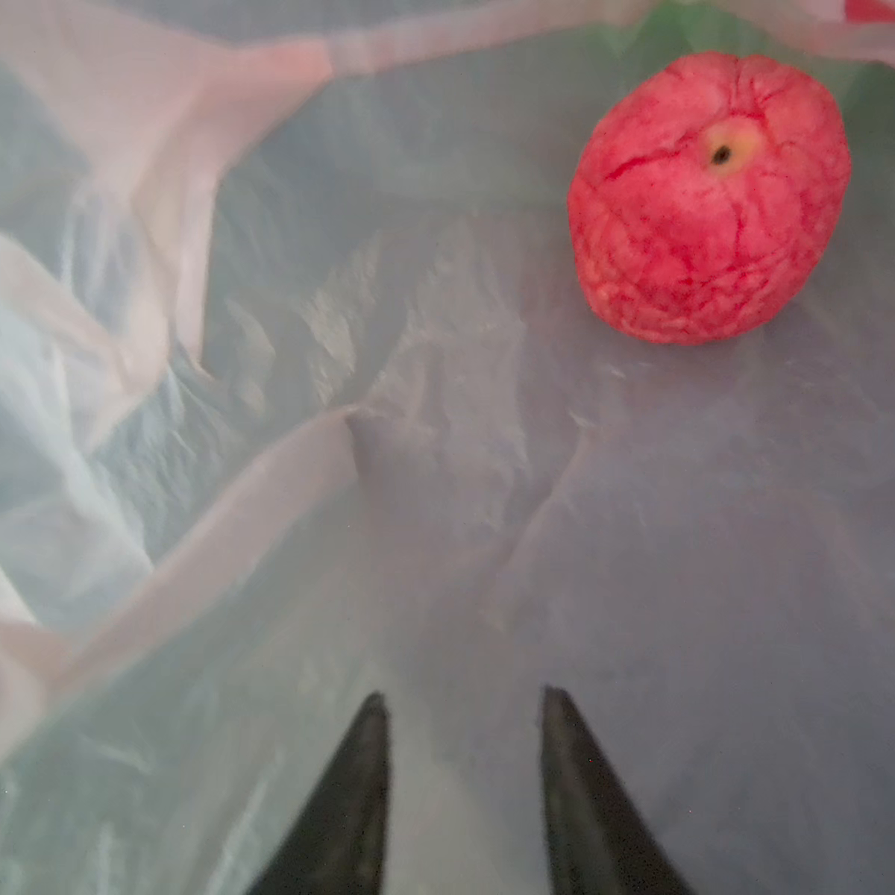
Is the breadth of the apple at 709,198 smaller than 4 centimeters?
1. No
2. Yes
1.
